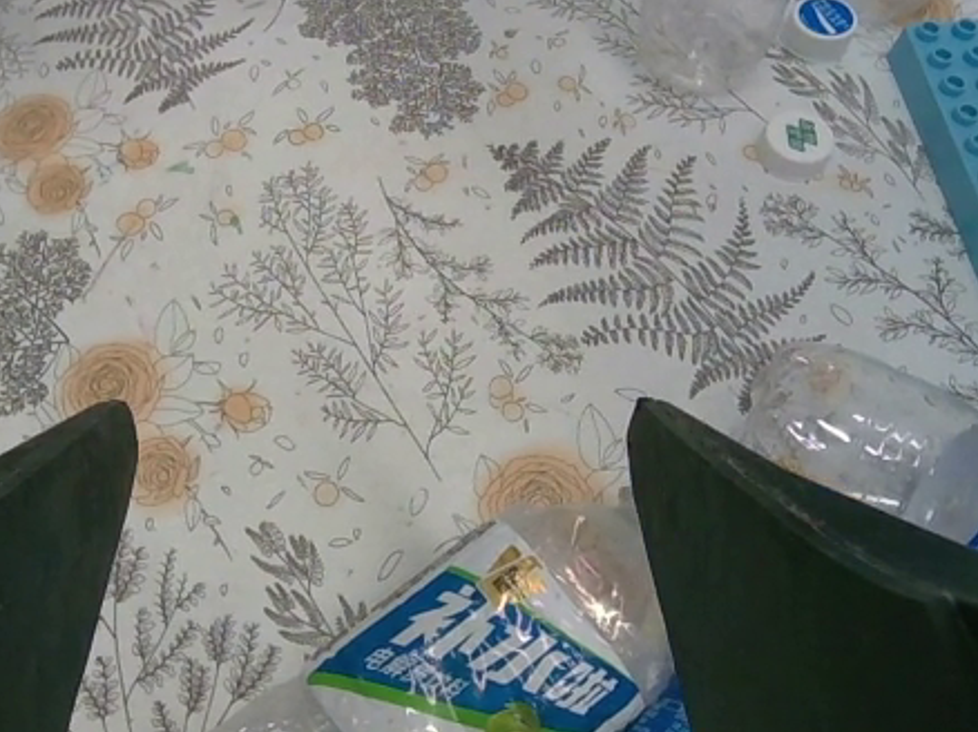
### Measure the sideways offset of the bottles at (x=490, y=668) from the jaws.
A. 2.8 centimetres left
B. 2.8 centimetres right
B.

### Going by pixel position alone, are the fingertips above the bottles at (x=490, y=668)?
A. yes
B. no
A.

